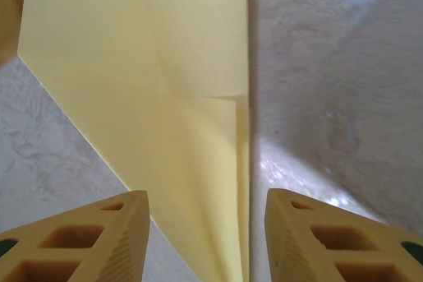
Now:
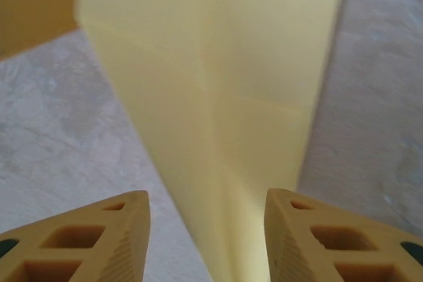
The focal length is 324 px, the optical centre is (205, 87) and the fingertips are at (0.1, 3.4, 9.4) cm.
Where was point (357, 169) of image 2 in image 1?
[297, 146]
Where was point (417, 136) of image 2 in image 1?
[339, 105]
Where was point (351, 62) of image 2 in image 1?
[271, 47]
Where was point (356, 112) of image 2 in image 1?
[285, 92]
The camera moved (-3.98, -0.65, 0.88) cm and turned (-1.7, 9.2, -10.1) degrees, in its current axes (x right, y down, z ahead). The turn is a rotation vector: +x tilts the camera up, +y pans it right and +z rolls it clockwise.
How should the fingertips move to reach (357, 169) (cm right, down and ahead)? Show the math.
In image 1: (297, 146)
Lens distortion: small
With the camera's turn undone = (297, 146) rotated by (1.7, -9.2, 10.1) degrees = (232, 145)
Shift in x = 232 - 357 = -125 px
Pixels from centre = 232 - 205 = 27 px
Depth = (focal length * move right - pixels from centre * move ahead) / shift = (324 * (-3.98) - 27 * 0.88) / (-125) = (-1289.52 - 23.76) / (-125) = -1313.28 / (-125) = 10.5 cm
Right of the camera = (x - centre x) * depth / focal length = (357 - 205) * 10.5 / 324 = 4.9 cm
Down from the camera = (y - centre y) * depth / focal length = (169 - 87) * 10.5 / 324 = 2.7 cm
From the fingertips = (right, down, depth) - fingertips = (4.9, 2.7, 10.5) - (0.1, 3.4, 9.4) = (4.8, -0.7, 1.1) cm
Between the fingers? maybe
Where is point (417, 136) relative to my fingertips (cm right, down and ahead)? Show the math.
In image 1: (339, 105)
Lens distortion: small
With the camera's turn undone = (339, 105) rotated by (1.7, -9.2, 10.1) degrees = (277, 112)
Shift in x = 277 - 417 = -140 px
Pixels from centre = 277 - 205 = 72 px
Depth = (focal length * move right - pixels from centre * move ahead) / shift = (324 * (-3.98) - 72 * 0.88) / (-140) = (-1289.52 - 63.36) / (-140) = -1352.88 / (-140) = 9.7 cm
Right of the camera = (x - centre x) * depth / focal length = (417 - 205) * 9.7 / 324 = 6.3 cm
Down from the camera = (y - centre y) * depth / focal length = (136 - 87) * 9.7 / 324 = 1.5 cm
From the fingertips = (right, down, depth) - fingertips = (6.3, 1.5, 9.7) - (0.1, 3.4, 9.4) = (6.2, -1.9, 0.3) cm
Between the fingers? no
